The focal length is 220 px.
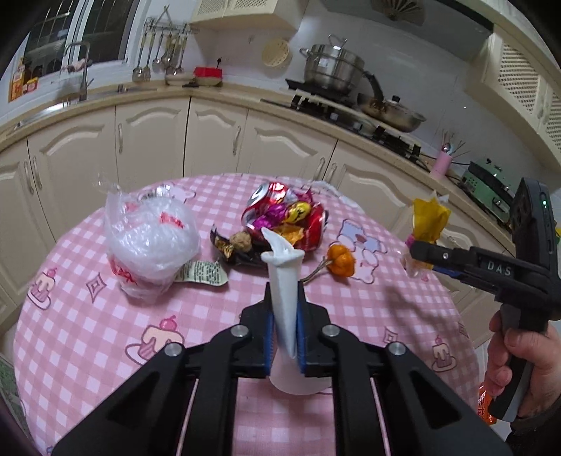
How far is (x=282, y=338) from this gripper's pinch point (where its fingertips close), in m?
0.037

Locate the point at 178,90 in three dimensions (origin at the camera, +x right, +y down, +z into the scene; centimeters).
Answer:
(-51.9, -72.3, 81.3)

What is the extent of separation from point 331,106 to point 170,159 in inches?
34.52

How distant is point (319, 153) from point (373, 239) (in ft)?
1.734

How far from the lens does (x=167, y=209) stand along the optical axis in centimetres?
19.2

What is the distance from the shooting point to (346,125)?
74.3 centimetres

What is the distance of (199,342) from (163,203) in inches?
5.45

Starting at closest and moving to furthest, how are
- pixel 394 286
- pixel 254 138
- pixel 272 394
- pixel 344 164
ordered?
pixel 272 394
pixel 394 286
pixel 344 164
pixel 254 138

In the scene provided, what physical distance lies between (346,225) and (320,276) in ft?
0.434

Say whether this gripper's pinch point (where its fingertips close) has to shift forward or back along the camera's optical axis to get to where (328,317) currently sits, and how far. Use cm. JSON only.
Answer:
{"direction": "back", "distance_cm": 4.0}

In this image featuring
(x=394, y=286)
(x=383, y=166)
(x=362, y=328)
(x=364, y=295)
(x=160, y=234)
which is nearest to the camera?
(x=160, y=234)

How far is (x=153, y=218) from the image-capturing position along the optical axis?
0.172 m

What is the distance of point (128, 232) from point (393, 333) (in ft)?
0.901

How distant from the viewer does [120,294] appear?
0.151 metres

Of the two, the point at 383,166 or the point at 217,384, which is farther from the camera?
the point at 383,166

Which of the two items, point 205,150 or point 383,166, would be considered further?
point 205,150

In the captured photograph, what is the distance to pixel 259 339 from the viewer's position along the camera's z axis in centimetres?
7.8

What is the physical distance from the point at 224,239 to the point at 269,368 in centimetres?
16.7

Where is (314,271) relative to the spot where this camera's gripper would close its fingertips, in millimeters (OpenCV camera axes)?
(36, 6, 105)

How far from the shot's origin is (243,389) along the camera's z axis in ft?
0.421

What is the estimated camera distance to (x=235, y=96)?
80.1 centimetres

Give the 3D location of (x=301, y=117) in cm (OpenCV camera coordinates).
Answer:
(7.1, -43.4, 71.6)

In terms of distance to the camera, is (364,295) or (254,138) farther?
(254,138)

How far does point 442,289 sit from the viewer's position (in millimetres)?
275

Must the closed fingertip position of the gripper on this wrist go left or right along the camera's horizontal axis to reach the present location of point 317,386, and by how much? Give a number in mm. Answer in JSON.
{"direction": "right", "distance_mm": 22}

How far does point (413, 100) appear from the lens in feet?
2.836

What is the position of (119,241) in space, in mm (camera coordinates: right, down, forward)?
(-128, 5, 134)
